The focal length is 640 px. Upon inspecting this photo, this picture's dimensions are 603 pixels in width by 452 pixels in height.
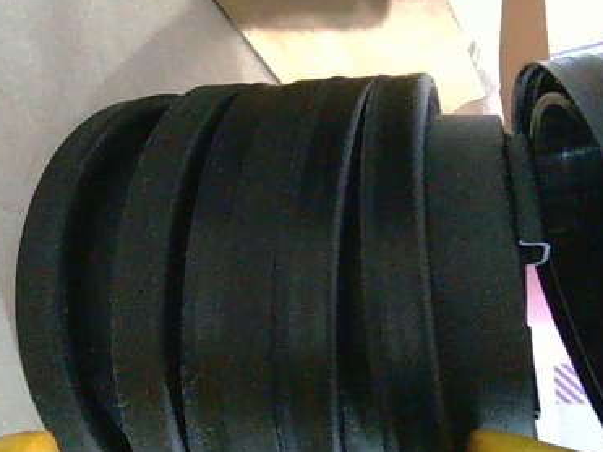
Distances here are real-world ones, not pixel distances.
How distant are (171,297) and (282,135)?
0.101 ft

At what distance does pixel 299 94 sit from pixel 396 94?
0.054ft

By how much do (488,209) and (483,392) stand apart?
26 mm

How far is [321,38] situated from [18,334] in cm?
11.4

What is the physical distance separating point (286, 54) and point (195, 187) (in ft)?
0.31

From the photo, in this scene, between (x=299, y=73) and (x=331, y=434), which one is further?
(x=299, y=73)

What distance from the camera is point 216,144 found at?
0.10m

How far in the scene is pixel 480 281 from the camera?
90 millimetres

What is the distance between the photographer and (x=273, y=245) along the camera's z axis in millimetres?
92

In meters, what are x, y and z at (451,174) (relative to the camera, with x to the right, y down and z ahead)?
(0.022, -0.008, 0.097)

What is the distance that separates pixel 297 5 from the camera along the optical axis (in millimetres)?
167

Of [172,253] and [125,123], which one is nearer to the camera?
[172,253]

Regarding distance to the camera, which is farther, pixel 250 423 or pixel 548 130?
pixel 548 130

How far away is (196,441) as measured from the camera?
0.315 ft

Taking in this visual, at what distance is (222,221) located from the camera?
0.10m

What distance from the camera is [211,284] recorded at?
0.305 ft

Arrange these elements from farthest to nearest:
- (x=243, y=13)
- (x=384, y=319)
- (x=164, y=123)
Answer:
(x=243, y=13) > (x=164, y=123) > (x=384, y=319)

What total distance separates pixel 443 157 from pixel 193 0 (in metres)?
0.09

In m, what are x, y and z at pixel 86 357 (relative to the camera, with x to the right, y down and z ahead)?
(-0.036, 0.022, 0.104)

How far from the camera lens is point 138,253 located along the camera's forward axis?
0.10 meters

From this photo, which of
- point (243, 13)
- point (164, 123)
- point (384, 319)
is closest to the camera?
point (384, 319)

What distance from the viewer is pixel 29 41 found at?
11.4 centimetres

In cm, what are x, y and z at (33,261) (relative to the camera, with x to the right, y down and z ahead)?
(-4.6, 0.6, 10.5)
